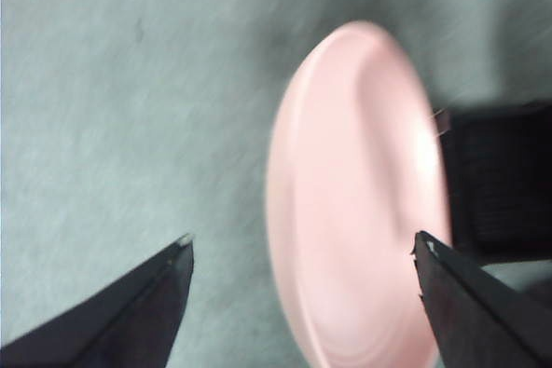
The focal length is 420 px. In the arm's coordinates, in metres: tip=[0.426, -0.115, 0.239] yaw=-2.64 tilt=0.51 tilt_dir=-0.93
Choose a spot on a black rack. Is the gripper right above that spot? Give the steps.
Black rack: at (504, 176)
Spot straight below the gripper: (323, 229)
Error right in the image ≈ 0.132 m
Error up in the image ≈ 0.033 m
Image right, in the arm's axes = (cos(yaw), sin(yaw)) = (cos(-2.64), sin(-2.64)) = (-0.877, -0.481)
Image up, in the arm's axes = (-sin(yaw), cos(yaw)) = (0.481, -0.877)
Move = error right · image right + error up · image up = 0.132 · (-0.877, -0.481) + 0.033 · (0.481, -0.877) = (-0.100, -0.092) m
New position = tip + move = (0.426, -0.115) + (-0.100, -0.092) = (0.326, -0.207) m
Length of the move = √((-0.100)² + (-0.092)²) = 0.136 m
Lined up (within 0.02 m)? 0.136 ≥ 0.02, so no
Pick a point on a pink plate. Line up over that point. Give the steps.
Pink plate: at (360, 201)
Spot straight below the gripper: (323, 229)
Error right in the image ≈ 0.022 m
Error up in the image ≈ 0.014 m
Image right, in the arm's axes = (cos(yaw), sin(yaw)) = (cos(-2.64), sin(-2.64)) = (-0.877, -0.481)
Image up, in the arm's axes = (-sin(yaw), cos(yaw)) = (0.481, -0.877)
Move = error right · image right + error up · image up = 0.022 · (-0.877, -0.481) + 0.014 · (0.481, -0.877) = (-0.013, -0.023) m
New position = tip + move = (0.426, -0.115) + (-0.013, -0.023) = (0.413, -0.138) m
Length of the move = √((-0.013)² + (-0.023)²) = 0.026 m
Lined up already (within 0.02 m)? 0.026 ≥ 0.02, so no
